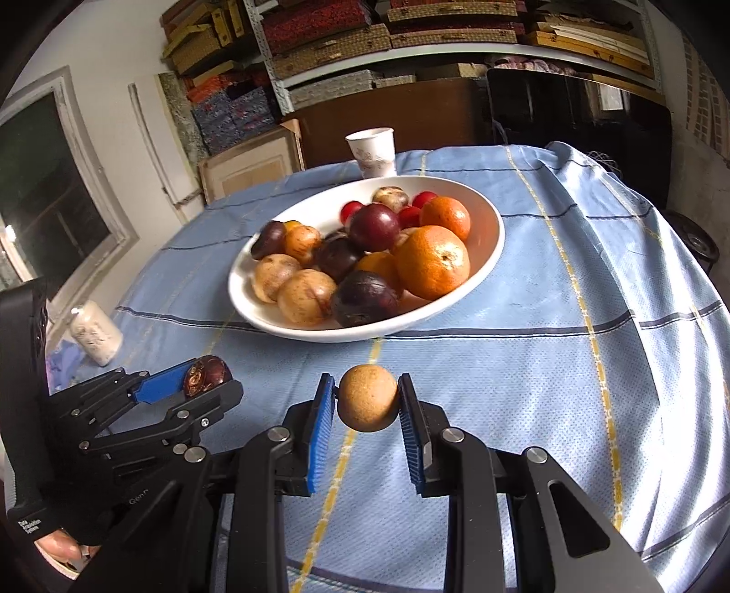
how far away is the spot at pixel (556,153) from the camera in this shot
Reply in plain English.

The estimated depth of the spot at pixel (556,153) from the camera is 38.3 centimeters.

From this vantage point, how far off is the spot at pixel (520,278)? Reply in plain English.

The depth at the spot at pixel (520,278) is 20.7 centimeters.

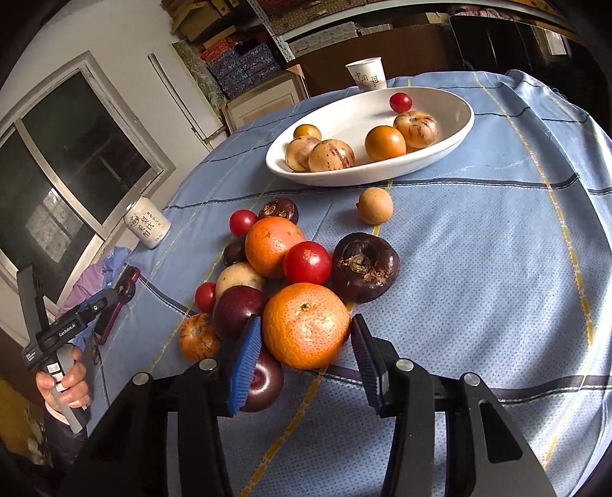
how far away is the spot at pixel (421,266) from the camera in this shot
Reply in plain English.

The estimated depth of the spot at pixel (421,266) from the camera is 13.7 centimeters.

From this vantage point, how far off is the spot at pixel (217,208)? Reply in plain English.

The depth at the spot at pixel (217,208) is 32.6 centimeters.

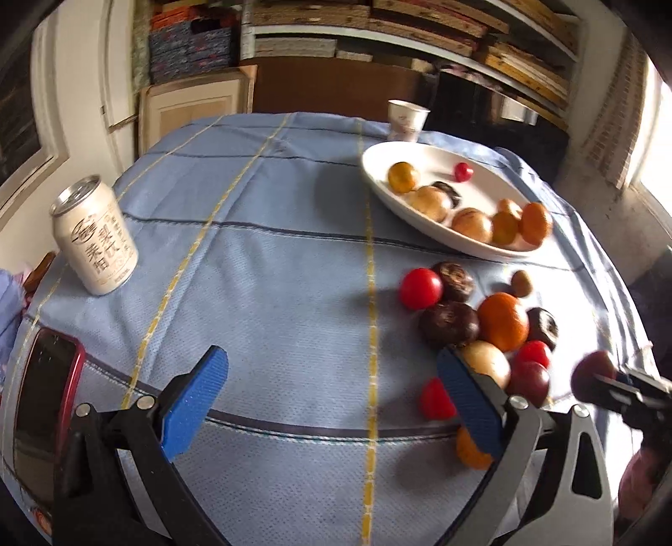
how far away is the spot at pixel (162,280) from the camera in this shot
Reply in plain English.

The estimated depth of the spot at pixel (162,280) from the camera is 18.1 centimeters.

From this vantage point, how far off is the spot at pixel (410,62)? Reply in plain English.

The depth at the spot at pixel (410,62) is 91.4 centimeters.

